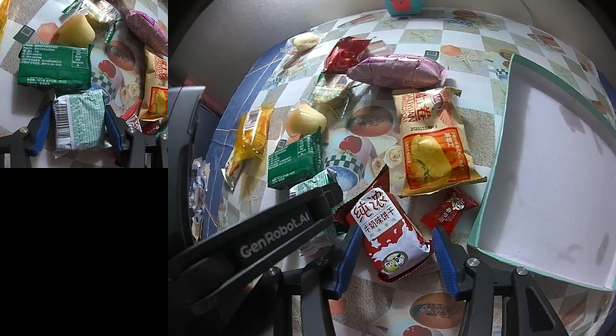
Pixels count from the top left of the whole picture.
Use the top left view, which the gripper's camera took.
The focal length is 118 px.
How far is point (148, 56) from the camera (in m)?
0.140
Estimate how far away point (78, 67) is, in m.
0.114
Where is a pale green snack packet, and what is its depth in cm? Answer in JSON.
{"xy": [81, 120], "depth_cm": 10.5}
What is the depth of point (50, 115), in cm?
10.9
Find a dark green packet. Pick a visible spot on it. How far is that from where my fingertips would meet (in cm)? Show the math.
Where the fingertips would meet: at (76, 108), depth ≈ 13.1 cm
Dark green packet: at (53, 66), depth ≈ 10.9 cm
Ahead = object depth - fingertip depth = 10.9 - 13.1 = -2.2 cm
Right of the fingertips ≈ -2.1 cm
Down from the fingertips ≈ -4.5 cm
Distance = √(ahead² + right² + down²) = √((-2.2)² + (-2.1)² + (-4.5)²) = 5.4 cm
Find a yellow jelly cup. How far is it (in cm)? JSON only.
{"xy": [77, 32], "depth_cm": 11.6}
